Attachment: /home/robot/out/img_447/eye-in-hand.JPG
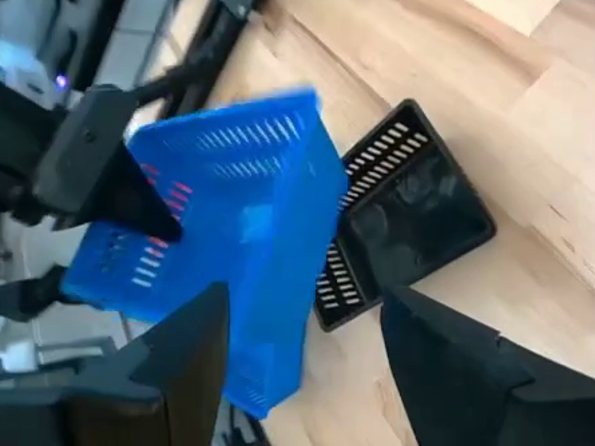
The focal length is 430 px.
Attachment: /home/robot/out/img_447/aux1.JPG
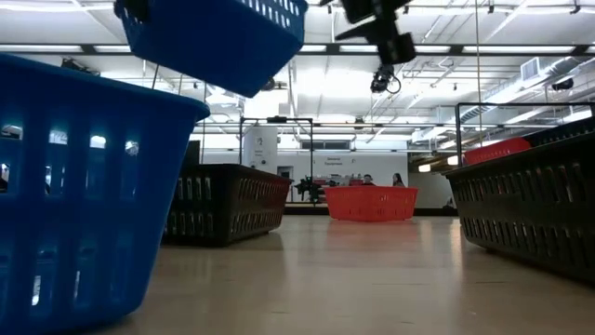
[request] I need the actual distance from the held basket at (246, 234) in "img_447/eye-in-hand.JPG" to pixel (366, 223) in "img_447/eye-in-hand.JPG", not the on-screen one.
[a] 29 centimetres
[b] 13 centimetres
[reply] b
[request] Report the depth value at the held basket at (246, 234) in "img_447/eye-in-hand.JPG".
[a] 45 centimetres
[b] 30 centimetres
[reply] b
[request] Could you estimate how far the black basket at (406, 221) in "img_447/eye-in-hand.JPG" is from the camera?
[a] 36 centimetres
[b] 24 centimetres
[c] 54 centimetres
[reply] a
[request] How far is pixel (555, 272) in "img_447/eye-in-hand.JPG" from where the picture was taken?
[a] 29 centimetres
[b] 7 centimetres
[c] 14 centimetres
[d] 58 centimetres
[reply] a
